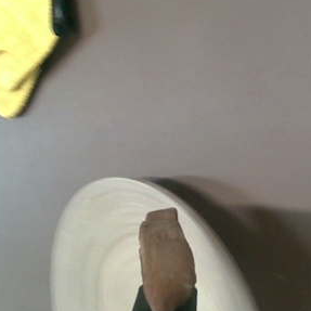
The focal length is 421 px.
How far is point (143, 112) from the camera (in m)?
0.414
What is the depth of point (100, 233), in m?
0.437
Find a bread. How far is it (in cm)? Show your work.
Position in the image: (167, 260)
Edges: (140, 267), (193, 260)
Apparent size = sqrt((193 - 140)^2 + (267 - 260)^2) = 53 px
Actual size: about 2.1 cm
Depth = focal length * actual size / apparent size = 421 * 2.1 / 53 = 16.7 cm
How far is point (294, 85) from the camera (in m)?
0.299
